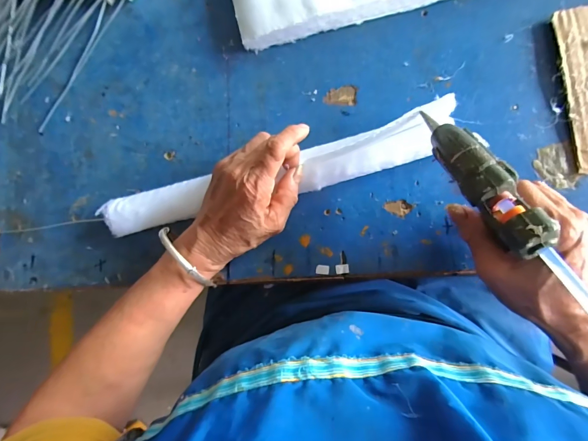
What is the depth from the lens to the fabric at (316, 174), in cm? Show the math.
Opposite edges: (109, 228), (452, 121)
Real size across the view: about 32.8 cm
Size in the image = sqrt((452 - 109)^2 + (228 - 121)^2) = 359 px
Focal length: about 320 px
Depth = focal length * real size / size in the image = 320 * 32.8 / 359 = 29.2 cm
